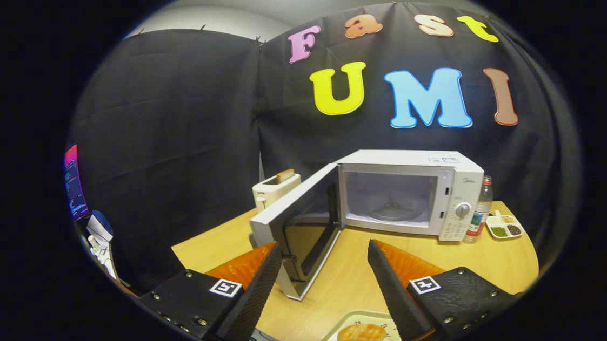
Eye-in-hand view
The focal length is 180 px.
### Which one is more distant from the lens: point [262, 229] or the square coded marker tag @ [226, 287]?
Options: point [262, 229] | the square coded marker tag @ [226, 287]
point [262, 229]

### Which one is more distant from the lens: point [295, 281] or point [230, 158]?
Options: point [295, 281] | point [230, 158]
point [230, 158]

### Which one is more distant from the lens: point [436, 60] or point [282, 206]?
Options: point [436, 60] | point [282, 206]
point [436, 60]

### Which one is more distant from the lens: point [451, 263] or point [435, 135]?
Options: point [435, 135] | point [451, 263]
point [435, 135]

### Compute the norm of the vector from the square coded marker tag @ [226, 287] to point [282, 206].
Options: 0.068 m | 0.163 m | 0.253 m | 0.105 m
0.163 m

### Calculate the distance from point [451, 263] to point [295, 281].
Options: 0.216 m | 0.578 m | 0.132 m | 0.354 m
0.354 m

